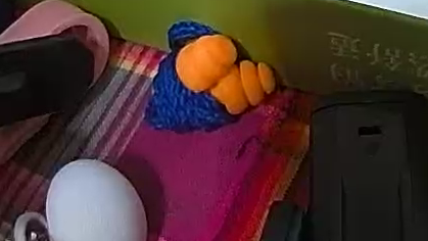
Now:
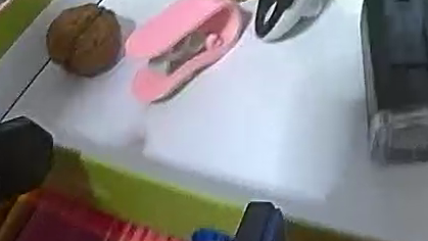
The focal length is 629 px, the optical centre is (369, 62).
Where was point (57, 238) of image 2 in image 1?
hidden
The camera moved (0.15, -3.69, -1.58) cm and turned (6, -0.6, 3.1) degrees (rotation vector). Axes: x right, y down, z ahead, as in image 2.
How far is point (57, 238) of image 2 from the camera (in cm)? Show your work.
Same point in image 1: hidden, so can't triangulate
Estimated depth ~ 18.1 cm
